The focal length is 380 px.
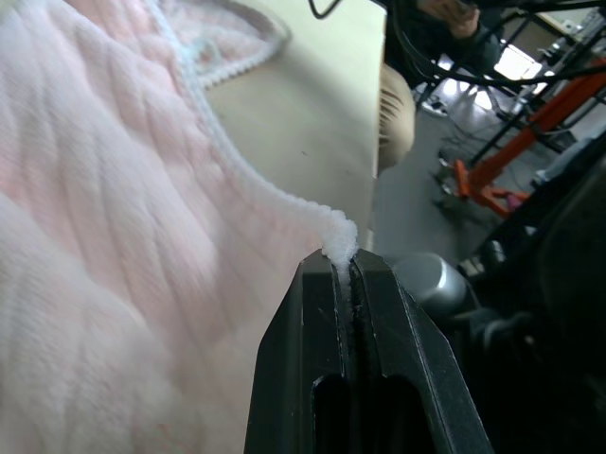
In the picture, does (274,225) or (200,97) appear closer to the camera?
(274,225)

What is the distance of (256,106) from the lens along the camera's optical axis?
276 mm

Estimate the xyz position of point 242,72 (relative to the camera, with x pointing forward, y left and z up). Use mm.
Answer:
(298, 48, 125)

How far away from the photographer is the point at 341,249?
3.46 inches

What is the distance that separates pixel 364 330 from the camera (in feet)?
0.219

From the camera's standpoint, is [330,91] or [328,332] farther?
[330,91]

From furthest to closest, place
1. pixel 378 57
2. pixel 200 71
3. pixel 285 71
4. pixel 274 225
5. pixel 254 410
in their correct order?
pixel 378 57 > pixel 285 71 > pixel 200 71 > pixel 274 225 > pixel 254 410

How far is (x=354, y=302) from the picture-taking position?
2.97 inches

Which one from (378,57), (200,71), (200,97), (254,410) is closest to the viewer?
(254,410)

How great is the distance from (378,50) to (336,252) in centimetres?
48.7

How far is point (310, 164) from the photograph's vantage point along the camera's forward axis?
0.260 m

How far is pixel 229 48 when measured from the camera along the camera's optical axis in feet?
0.986

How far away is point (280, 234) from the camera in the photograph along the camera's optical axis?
5.14 inches

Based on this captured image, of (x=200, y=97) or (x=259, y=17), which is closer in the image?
(x=200, y=97)

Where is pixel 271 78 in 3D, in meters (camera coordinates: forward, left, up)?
(0.314, 0.027, 0.126)

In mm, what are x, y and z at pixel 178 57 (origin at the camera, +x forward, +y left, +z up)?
(222, 74, 102)

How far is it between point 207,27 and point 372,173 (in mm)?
177

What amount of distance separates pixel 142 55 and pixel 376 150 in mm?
189

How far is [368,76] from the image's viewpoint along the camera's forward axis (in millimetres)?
422

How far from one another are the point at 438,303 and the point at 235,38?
0.344 m

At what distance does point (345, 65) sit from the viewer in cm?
40.9

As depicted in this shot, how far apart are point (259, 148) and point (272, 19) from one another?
0.227 metres
